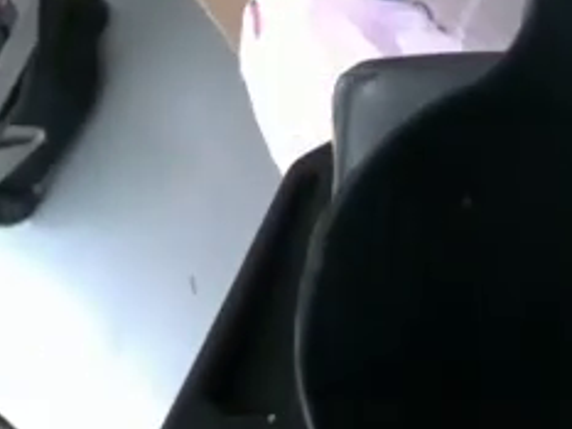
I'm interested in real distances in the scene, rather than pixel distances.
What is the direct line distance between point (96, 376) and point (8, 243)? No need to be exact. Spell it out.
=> Fifty-eight centimetres
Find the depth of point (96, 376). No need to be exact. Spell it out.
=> One hundred eighty-four centimetres
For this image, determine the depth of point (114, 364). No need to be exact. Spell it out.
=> One hundred eighty-one centimetres
